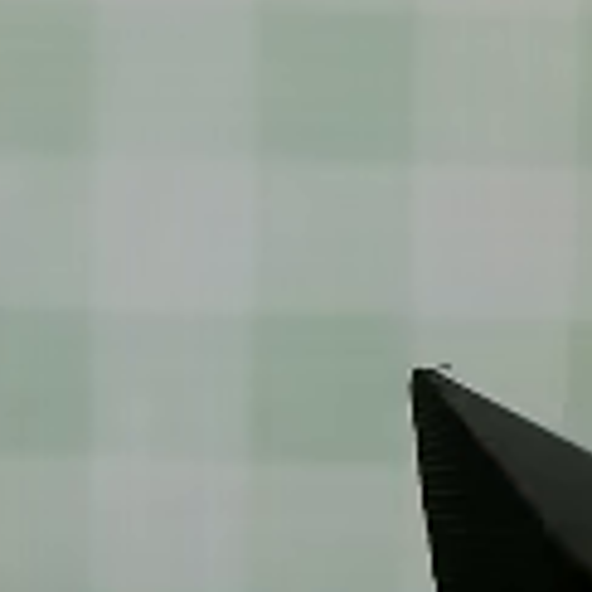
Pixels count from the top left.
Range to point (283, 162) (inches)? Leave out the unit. 11.3
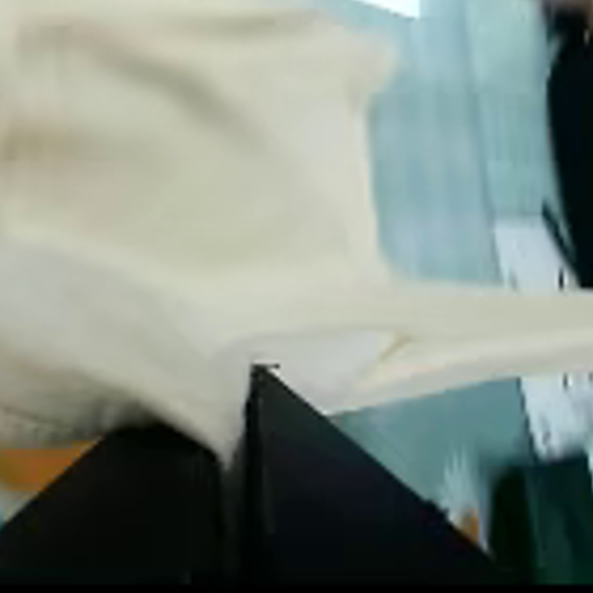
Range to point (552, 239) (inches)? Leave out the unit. 43.7
